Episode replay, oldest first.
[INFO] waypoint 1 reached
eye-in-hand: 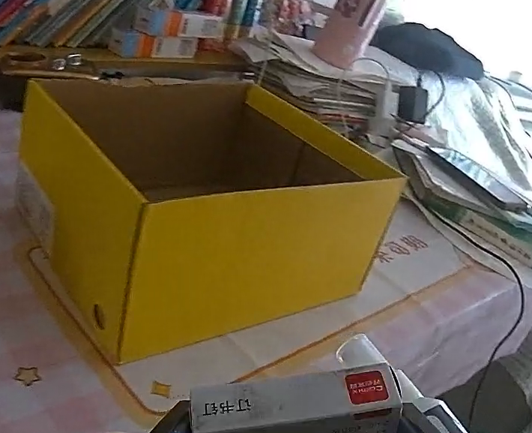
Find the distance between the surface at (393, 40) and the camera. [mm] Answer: about 1557 millimeters
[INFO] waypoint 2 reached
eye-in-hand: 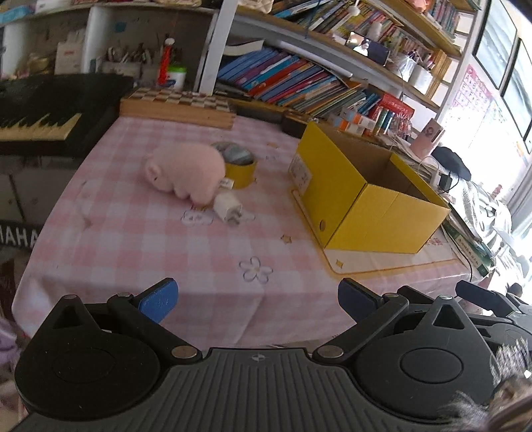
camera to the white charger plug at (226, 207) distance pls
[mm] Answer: about 315 millimeters
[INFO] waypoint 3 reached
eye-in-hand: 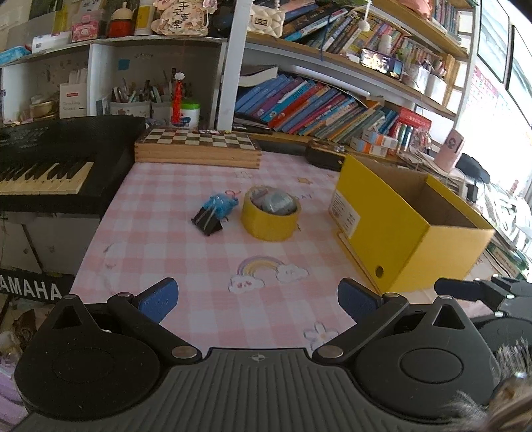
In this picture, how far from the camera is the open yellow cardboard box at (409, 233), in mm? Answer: about 255 millimeters
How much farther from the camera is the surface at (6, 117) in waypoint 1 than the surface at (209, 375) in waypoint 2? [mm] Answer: 585 millimeters
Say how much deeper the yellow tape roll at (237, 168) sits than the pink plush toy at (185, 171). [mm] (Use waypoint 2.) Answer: about 69 millimeters
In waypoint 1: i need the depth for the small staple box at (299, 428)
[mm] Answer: about 126 millimeters
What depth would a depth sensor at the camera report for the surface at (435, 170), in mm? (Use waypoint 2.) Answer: about 740 millimeters
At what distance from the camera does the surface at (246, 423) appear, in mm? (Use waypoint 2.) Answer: about 38 millimeters
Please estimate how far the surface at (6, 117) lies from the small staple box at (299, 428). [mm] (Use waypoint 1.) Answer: about 632 millimeters
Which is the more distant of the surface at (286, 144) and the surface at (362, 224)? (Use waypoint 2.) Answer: the surface at (286, 144)
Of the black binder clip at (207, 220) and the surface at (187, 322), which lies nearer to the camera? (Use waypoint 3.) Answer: the surface at (187, 322)
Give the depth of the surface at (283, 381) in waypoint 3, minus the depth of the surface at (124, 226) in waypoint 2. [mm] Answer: -218 millimeters
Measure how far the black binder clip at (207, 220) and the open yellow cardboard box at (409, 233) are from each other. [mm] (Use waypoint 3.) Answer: about 264 millimeters
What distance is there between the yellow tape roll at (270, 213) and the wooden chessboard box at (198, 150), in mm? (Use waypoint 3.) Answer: about 266 millimeters
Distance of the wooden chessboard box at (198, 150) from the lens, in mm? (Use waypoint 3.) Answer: about 509 millimeters
